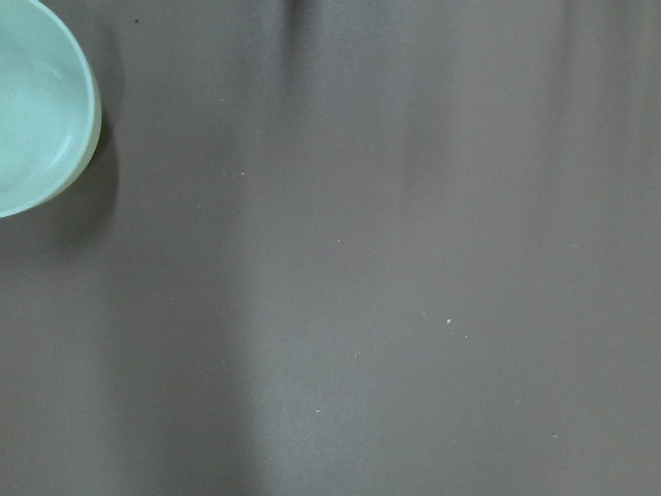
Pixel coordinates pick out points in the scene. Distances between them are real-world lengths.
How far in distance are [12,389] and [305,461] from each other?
211mm

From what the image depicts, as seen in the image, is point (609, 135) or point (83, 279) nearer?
point (83, 279)

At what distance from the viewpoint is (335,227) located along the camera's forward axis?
13.46 inches

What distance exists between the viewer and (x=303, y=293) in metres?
0.342

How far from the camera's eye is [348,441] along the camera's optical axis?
349 millimetres

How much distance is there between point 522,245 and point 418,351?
4.30 inches

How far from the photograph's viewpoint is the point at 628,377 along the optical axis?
0.362 meters

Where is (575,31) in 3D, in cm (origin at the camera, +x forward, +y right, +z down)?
(34.8, 17.8, -15.7)

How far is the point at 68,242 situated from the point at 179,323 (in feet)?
0.308

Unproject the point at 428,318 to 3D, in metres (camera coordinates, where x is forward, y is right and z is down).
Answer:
(0.349, 0.070, 0.053)

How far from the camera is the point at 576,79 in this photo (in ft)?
1.146

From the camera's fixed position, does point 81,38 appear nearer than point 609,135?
Yes

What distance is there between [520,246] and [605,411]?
14.4cm

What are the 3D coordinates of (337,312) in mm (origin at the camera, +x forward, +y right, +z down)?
(344, 4, 48)

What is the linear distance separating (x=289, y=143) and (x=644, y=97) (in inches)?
10.46

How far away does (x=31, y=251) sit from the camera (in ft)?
1.075

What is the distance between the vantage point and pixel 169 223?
33.4cm

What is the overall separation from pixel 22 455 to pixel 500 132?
41.0 cm

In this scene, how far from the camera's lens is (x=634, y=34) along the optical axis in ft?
1.151

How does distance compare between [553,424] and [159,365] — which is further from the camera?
[553,424]

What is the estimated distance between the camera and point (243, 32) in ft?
1.089
